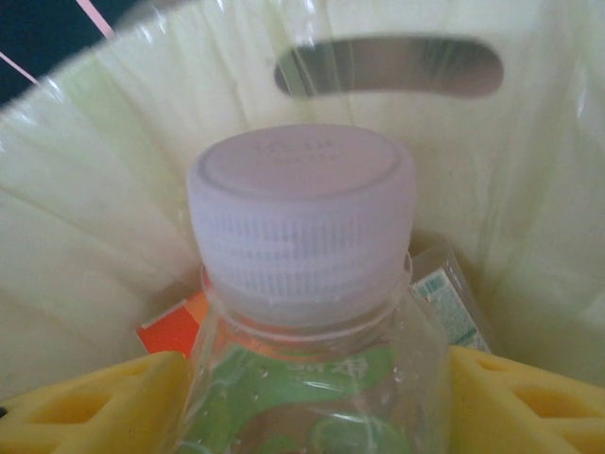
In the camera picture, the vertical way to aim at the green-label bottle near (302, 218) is up.
